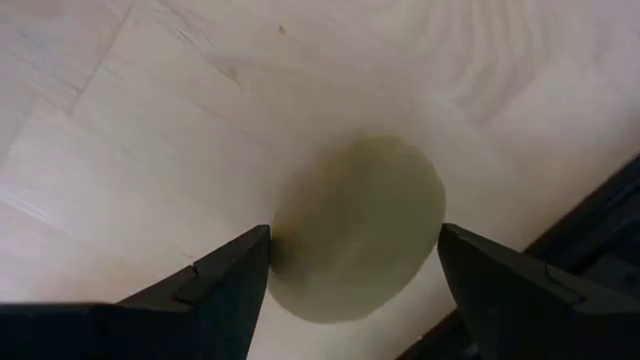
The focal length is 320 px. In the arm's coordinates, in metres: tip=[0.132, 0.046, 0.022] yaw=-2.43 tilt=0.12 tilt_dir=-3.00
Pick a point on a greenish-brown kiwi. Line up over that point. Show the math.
Greenish-brown kiwi: pixel (361, 230)
Spot straight below the gripper: (353, 236)
Error right in the picture ≈ 0.003 m
Error up in the picture ≈ 0.001 m
Picture right, in the arm's axes = (cos(yaw), sin(yaw)) = (cos(-2.43), sin(-2.43)) = (-0.757, -0.653)
Picture up, in the arm's axes = (-sin(yaw), cos(yaw)) = (0.653, -0.757)
Move = error right × picture right + error up × picture up = 0.003 × (-0.757, -0.653) + 0.001 × (0.653, -0.757) = (-0.002, -0.003) m
Target = tip + move = (0.132, 0.046) + (-0.002, -0.003) = (0.130, 0.043) m
Length of the move = √((-0.002)² + (-0.003)²) = 0.004 m
Lined up before the move (within 0.02 m)? 0.004 < 0.02, so yes
